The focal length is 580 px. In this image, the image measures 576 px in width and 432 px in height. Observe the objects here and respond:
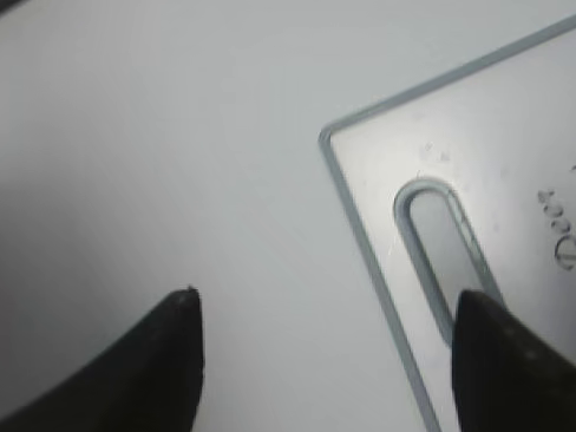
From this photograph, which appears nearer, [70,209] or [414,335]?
[414,335]

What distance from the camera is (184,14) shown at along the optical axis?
1.403ft

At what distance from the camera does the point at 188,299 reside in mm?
114

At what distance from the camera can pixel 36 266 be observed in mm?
458

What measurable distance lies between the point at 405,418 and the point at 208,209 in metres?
0.185

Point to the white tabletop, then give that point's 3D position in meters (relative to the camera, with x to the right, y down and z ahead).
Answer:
(170, 151), at (-0.085, -0.047, 0.422)

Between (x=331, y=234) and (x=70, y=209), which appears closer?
(x=331, y=234)

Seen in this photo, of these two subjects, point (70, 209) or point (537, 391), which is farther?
point (70, 209)

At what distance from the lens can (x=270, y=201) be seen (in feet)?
1.278

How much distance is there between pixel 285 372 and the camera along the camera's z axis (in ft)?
1.237

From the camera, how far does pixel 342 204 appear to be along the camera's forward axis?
36.6 centimetres

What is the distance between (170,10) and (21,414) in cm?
40.1

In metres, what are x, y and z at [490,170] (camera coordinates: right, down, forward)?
(0.118, -0.026, 0.333)

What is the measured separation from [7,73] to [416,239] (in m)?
0.363

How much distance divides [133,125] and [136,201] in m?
0.057

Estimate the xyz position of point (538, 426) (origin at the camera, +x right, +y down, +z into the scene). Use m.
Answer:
(0.033, 0.028, 0.078)

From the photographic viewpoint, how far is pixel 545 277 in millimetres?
319

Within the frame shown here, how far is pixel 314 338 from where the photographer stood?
0.371 metres
